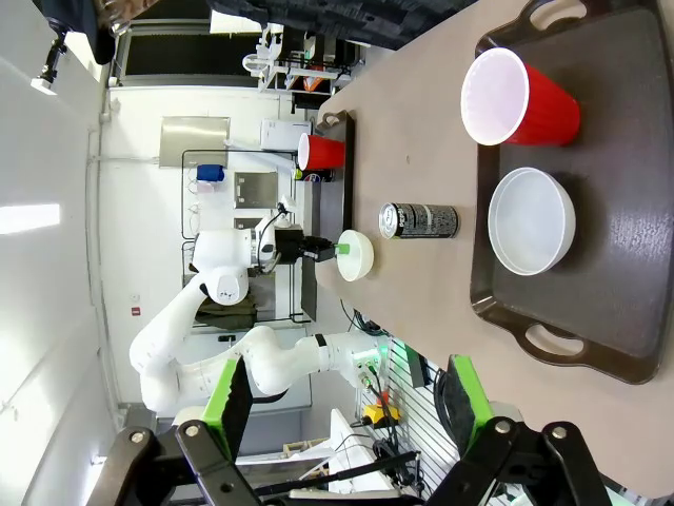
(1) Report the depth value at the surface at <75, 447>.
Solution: roughly 243.4 centimetres
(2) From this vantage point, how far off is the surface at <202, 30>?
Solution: roughly 395.7 centimetres
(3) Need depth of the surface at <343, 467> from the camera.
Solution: roughly 114.7 centimetres
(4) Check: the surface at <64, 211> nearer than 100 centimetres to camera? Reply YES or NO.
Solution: NO
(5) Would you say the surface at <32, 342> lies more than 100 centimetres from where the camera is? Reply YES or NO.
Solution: YES
